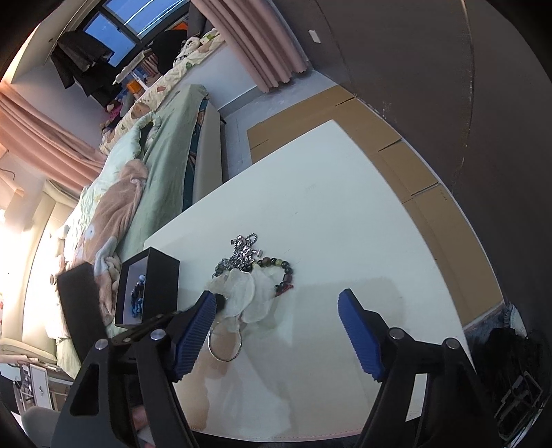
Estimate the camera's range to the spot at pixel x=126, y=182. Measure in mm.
Its depth is about 569 millimetres.
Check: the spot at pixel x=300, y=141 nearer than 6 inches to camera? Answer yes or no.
No
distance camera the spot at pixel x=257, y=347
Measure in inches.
Close to 7.8 inches.
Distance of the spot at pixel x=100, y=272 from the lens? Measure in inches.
15.6 inches or so.
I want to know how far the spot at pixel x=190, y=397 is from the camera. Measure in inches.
8.0 inches or so.
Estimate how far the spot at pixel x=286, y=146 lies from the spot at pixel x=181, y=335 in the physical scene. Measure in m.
It's about 0.296 metres.
